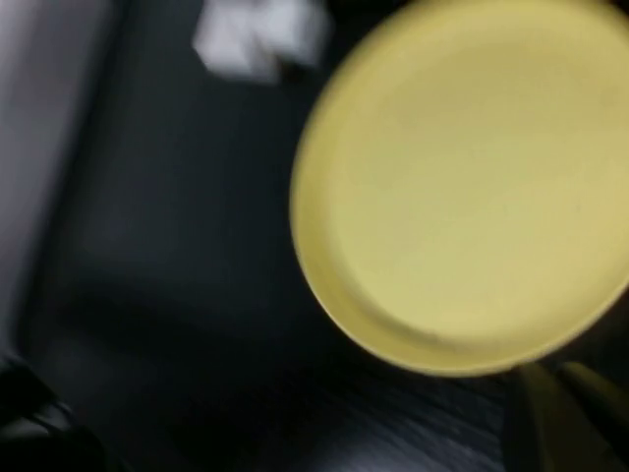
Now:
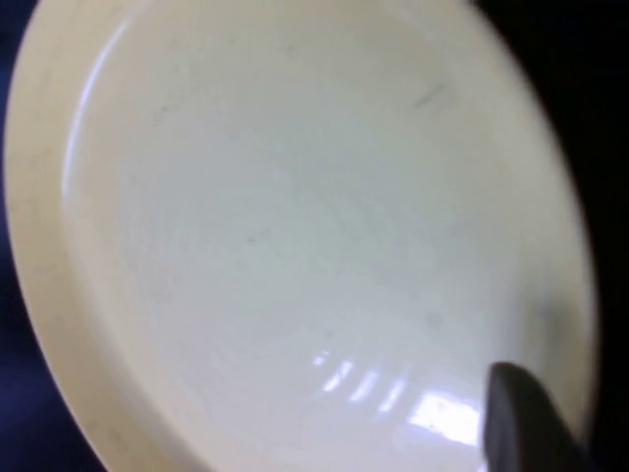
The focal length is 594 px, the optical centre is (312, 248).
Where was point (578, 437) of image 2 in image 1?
on the gripper
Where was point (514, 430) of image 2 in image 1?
on the gripper
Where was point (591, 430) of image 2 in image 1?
on the gripper
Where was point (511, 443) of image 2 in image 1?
on the gripper
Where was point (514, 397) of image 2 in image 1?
on the gripper
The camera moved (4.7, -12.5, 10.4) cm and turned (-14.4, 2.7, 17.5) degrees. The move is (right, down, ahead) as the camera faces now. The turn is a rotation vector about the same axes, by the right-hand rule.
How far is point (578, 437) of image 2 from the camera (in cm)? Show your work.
In image 1: it moves with the camera, so can't triangulate
Depth by eye ≈ 11.3 cm
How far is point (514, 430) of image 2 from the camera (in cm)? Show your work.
In image 1: it moves with the camera, so can't triangulate
Depth by eye ≈ 9.0 cm
